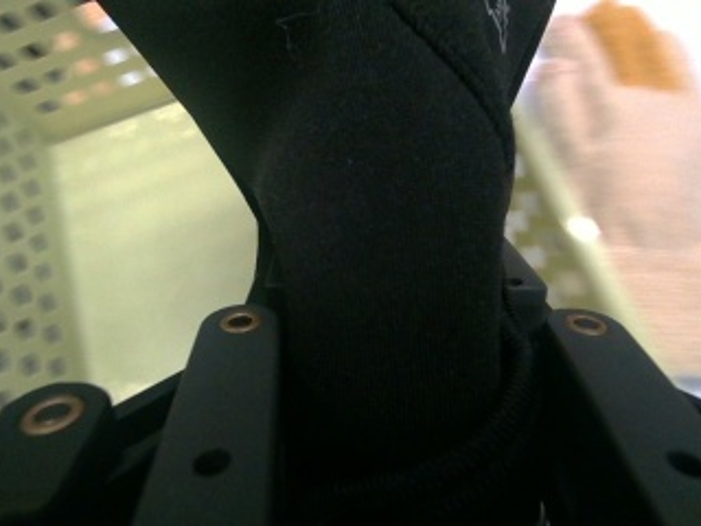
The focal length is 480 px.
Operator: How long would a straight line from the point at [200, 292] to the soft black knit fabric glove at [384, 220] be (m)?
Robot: 0.182 metres
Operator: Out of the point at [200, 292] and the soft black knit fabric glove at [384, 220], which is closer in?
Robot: the soft black knit fabric glove at [384, 220]
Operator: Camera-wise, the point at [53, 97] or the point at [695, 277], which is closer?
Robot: the point at [695, 277]
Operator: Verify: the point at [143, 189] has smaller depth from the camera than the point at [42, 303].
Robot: nope
